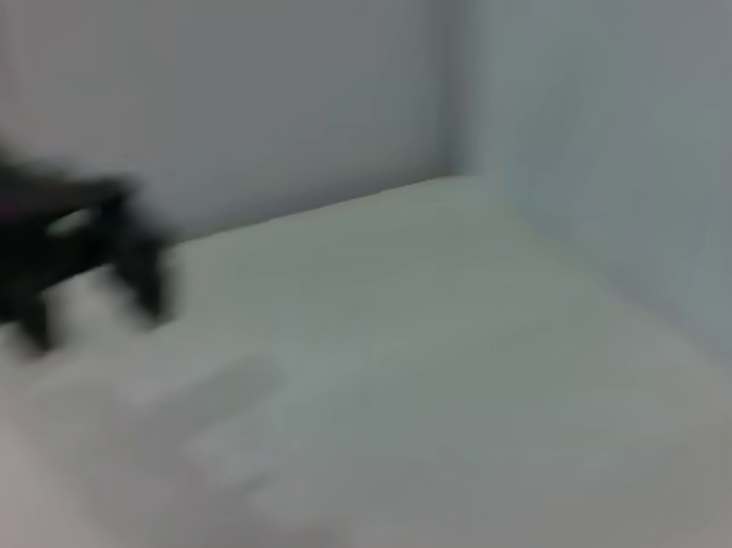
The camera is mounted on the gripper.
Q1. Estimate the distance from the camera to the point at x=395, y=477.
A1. around 60.0 centimetres

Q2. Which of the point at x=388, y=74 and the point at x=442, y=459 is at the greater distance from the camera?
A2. the point at x=388, y=74

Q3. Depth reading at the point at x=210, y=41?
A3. around 82.3 centimetres

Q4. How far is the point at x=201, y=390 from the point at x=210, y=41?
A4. around 28.5 centimetres

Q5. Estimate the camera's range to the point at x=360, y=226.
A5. around 87.4 centimetres

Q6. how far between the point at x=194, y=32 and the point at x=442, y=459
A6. around 39.6 centimetres

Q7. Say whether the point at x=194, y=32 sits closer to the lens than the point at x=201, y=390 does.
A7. no

